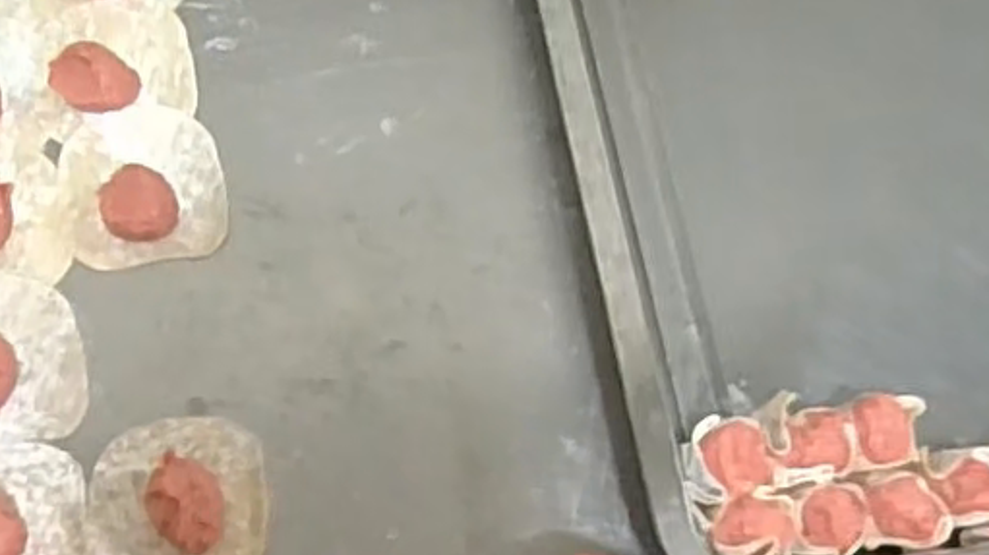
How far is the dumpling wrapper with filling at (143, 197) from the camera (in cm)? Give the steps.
Edges: (60, 186), (226, 186)
True size ~ 7.7 cm
Apparent size = 226 - 60 = 166 px
Focal length ~ 1150 px
Depth = focal length * true size / apparent size = 1150 * 7.7 / 166 = 53.3 cm
